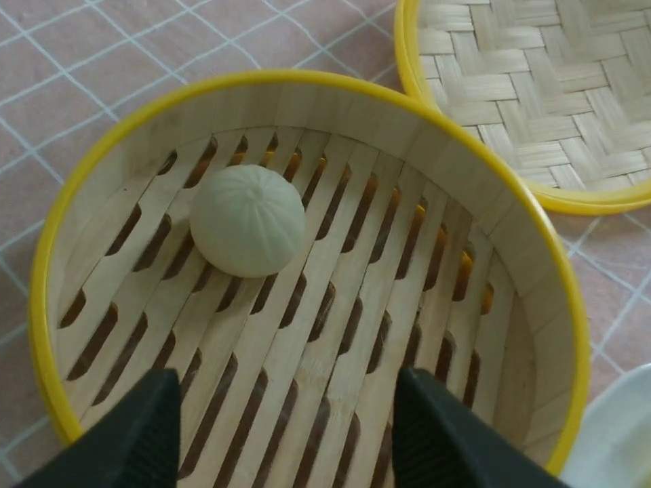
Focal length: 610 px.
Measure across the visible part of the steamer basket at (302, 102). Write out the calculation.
Real size ≈ 21.6 cm
Edge pixels: (30, 278), (576, 278)
Size in the image = 576 - 30 = 546 px
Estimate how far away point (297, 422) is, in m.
0.236
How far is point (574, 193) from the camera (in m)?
0.344
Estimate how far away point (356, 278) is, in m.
0.272
